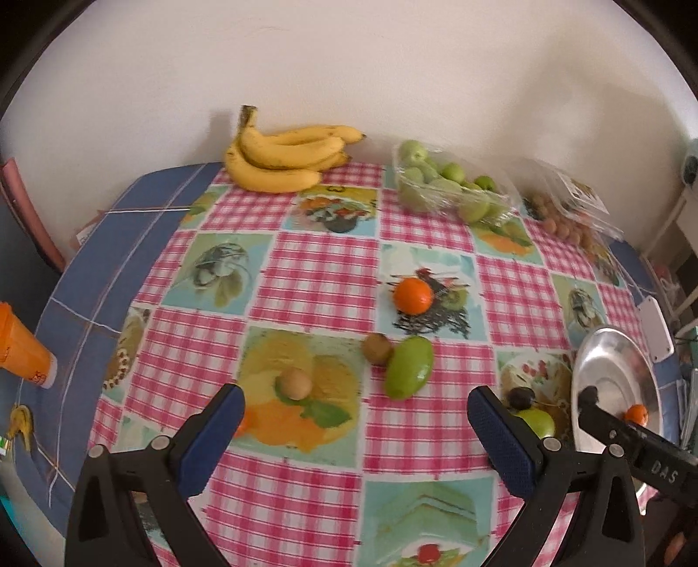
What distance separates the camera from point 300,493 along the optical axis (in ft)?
0.56

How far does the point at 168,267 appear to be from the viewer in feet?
0.93

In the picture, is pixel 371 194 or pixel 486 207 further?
pixel 371 194

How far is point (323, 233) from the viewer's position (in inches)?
12.33

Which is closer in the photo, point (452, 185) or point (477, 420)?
point (477, 420)

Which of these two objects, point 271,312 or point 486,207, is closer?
point 271,312

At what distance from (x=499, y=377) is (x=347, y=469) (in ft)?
0.54

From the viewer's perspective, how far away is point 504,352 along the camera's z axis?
0.24m

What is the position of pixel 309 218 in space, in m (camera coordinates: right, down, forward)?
(-0.057, -0.113, 0.328)

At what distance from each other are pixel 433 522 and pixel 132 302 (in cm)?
39.8

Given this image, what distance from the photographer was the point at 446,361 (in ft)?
0.78

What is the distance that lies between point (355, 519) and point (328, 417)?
90 millimetres

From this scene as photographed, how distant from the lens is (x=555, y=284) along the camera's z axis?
29.5 centimetres

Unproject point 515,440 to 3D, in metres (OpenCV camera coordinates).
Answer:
(0.052, 0.043, 0.067)

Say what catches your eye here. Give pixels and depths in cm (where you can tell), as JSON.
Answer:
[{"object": "kiwi", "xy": [378, 349], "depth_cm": 21.9}, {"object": "green mango", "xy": [408, 367], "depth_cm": 20.0}, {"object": "orange cup", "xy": [22, 349]}, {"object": "small orange", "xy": [413, 296], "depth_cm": 24.2}, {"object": "tan round fruit", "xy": [296, 382], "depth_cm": 20.1}]

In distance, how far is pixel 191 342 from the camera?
23.2cm

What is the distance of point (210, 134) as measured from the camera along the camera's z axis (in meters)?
0.38

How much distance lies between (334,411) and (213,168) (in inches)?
19.15
